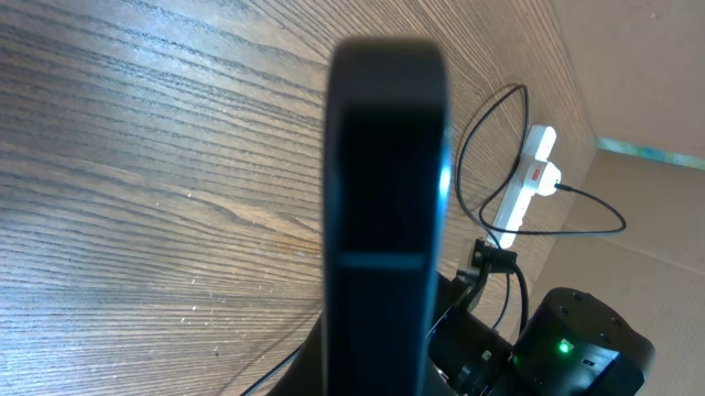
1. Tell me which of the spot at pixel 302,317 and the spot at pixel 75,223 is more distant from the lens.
the spot at pixel 302,317
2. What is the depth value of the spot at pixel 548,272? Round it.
around 93 cm
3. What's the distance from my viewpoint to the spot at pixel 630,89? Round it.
around 61 cm
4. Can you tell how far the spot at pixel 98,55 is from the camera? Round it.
around 18 cm
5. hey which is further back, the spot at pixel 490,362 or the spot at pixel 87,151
the spot at pixel 490,362
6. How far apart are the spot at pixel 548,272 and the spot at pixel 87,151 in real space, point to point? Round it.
around 101 cm
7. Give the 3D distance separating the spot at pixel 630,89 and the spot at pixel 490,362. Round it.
around 58 cm
